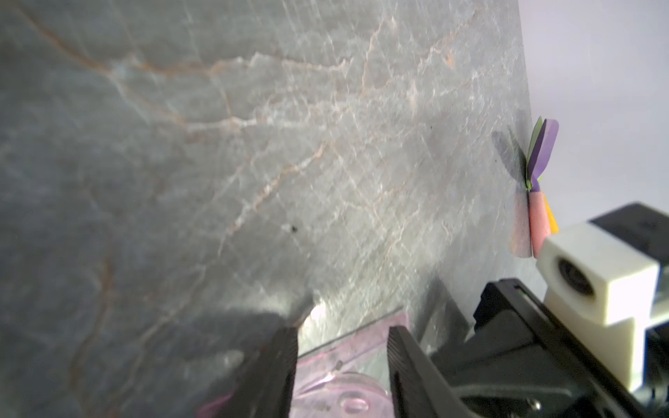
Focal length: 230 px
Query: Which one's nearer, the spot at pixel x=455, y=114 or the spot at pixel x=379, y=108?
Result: the spot at pixel x=379, y=108
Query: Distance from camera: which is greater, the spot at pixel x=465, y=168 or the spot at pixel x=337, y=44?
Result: the spot at pixel x=465, y=168
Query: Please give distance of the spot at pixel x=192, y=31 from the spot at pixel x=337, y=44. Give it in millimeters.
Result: 69 millimetres
